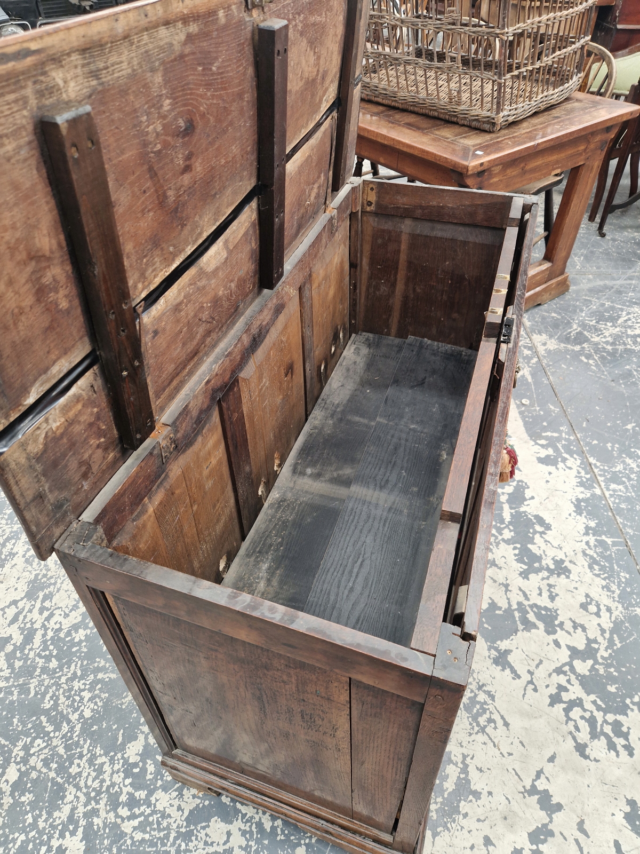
<question>How wide does the table leg at x=562, y=235 measure?</question>
<answer>~0.08m</answer>
<question>Longest side of the vertical wooden batten at x=100, y=265 — how long?</question>
<answer>~0.47m</answer>
<question>Need the closer of the vertical wooden batten at x=100, y=265 and the dark stained base board at x=362, y=489 to the camera.</question>
<answer>The vertical wooden batten</answer>
